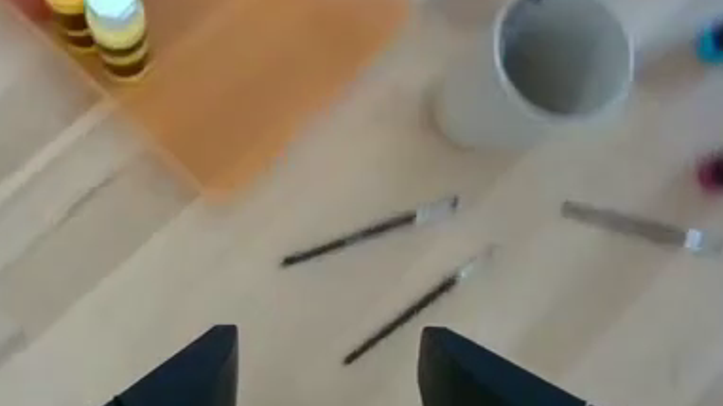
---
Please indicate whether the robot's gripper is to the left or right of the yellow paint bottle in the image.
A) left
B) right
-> B
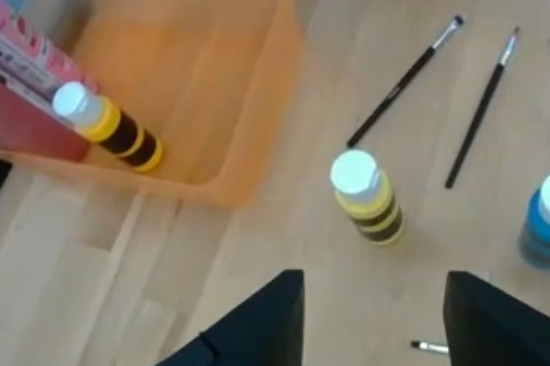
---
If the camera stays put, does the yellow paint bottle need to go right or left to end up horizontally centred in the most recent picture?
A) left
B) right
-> A
